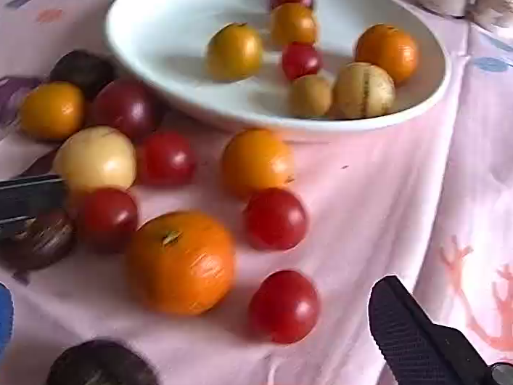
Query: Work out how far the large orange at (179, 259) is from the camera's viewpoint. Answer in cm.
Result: approximately 17.0 cm
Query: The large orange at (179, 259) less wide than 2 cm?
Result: no
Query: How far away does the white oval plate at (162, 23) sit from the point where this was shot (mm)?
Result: approximately 357 mm
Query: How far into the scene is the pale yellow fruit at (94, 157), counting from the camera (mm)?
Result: approximately 219 mm
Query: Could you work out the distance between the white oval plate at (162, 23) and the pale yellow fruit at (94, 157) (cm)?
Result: approximately 17.8 cm
